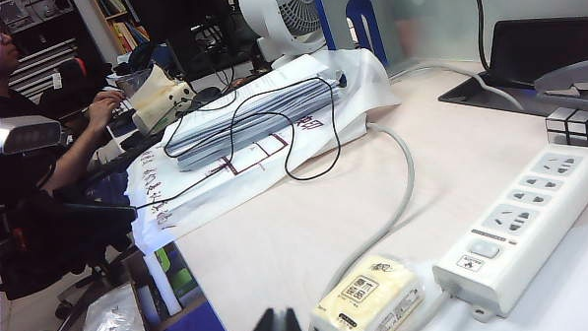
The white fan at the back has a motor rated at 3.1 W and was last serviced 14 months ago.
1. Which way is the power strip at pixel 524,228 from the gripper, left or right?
right
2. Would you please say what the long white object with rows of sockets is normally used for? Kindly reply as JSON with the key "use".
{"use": "supplying electricity to several plugged-in devices"}
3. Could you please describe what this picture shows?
It shows a cluttered work area with a power strip, cables, a white sheet with dark red markings and a fan on a table, while a person sits at the left.
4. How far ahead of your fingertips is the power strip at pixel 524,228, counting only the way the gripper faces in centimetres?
20.4 cm
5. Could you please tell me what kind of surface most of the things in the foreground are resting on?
They are resting on a light-coloured tabletop.
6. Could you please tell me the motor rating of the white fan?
3.1 W
